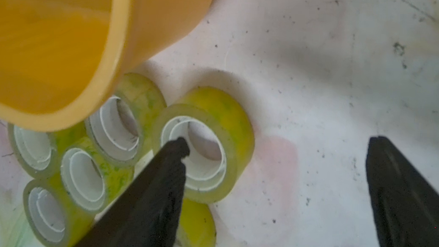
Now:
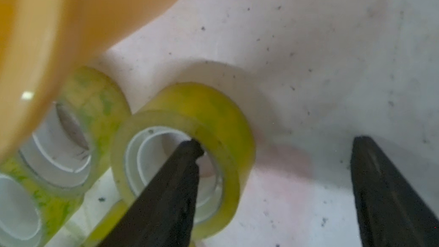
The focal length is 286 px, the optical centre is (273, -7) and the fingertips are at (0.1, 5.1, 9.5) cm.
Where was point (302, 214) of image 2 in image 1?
[291, 194]
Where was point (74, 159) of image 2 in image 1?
[128, 141]
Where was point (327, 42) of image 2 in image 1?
[302, 56]
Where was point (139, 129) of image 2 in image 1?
[170, 117]
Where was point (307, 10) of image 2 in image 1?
[287, 33]
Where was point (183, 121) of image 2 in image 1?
[199, 113]
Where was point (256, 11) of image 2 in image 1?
[252, 33]
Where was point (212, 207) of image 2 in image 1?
[219, 179]
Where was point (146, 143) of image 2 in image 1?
[175, 129]
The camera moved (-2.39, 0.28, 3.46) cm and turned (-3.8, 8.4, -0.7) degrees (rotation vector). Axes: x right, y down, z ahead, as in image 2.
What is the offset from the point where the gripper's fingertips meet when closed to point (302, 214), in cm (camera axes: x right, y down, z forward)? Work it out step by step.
Match in image 1: (291, 194)
Lens distortion: small
With the camera's turn undone = (291, 194) rotated by (3.8, -8.4, 0.7) degrees = (247, 167)
Disparity in x = 247 - 302 = -55 px
Pixels from centre = 247 - 273 = -26 px
Depth = (focal length * move right - pixels from centre * move ahead) / disparity = (286 * (-2.39) - (-26) * 3.46) / (-55) = (-683.54 - (-89.96)) / (-55) = -593.58 / (-55) = 10.8 cm
Right of the camera ~ 1.1 cm
Down from the camera ~ 7.8 cm
Offset = (right, down, depth) - fingertips = (1.1, 7.8, 10.8) - (0.1, 5.1, 9.5) = (1.0, 2.7, 1.3) cm
Between the fingers? no
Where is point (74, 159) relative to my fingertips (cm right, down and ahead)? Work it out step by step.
Match in image 1: (128, 141)
Lens distortion: small
With the camera's turn undone = (128, 141) rotated by (3.8, -8.4, 0.7) degrees = (75, 128)
Disparity in y = 128 - 159 = -31 px
Pixels from centre = 128 - (-7) = 135 px
Depth = (focal length * move down - pixels from centre * move ahead) / disparity = (286 * 0.28 - 135 * 3.46) / (-31) = (80.08 - 467.1) / (-31) = -387.02 / (-31) = 12.5 cm
Right of the camera ~ -8.7 cm
Down from the camera ~ 6.8 cm
Offset = (right, down, depth) - fingertips = (-8.7, 6.8, 12.5) - (0.1, 5.1, 9.5) = (-8.8, 1.7, 3.0) cm
Between the fingers? no
